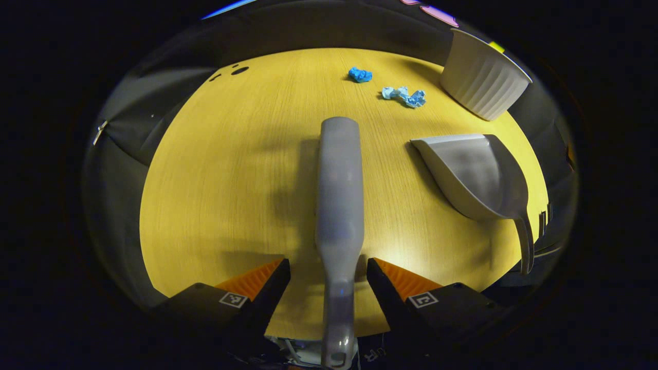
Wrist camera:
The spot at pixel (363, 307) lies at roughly 12.7 cm from the camera.
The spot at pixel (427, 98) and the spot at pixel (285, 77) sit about 28.9 cm from each other.
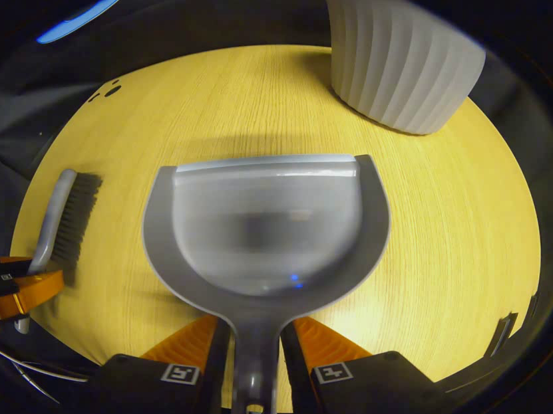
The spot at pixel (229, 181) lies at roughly 19.5 cm from the camera.
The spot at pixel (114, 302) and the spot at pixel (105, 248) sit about 8.5 cm from each other.
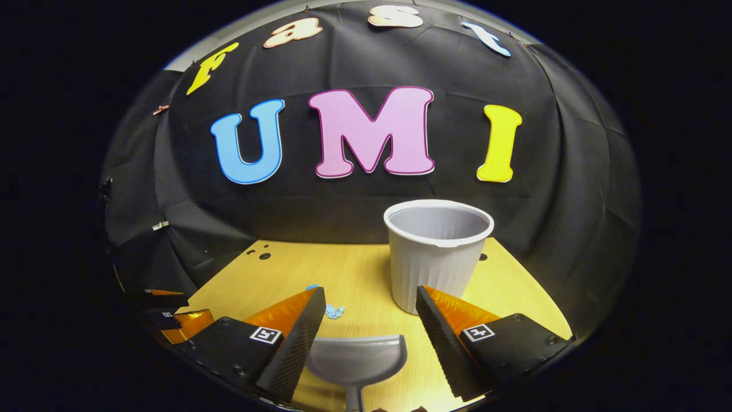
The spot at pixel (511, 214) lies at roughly 56.1 cm from the camera.
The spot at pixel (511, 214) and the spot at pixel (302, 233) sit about 84.9 cm from each other.
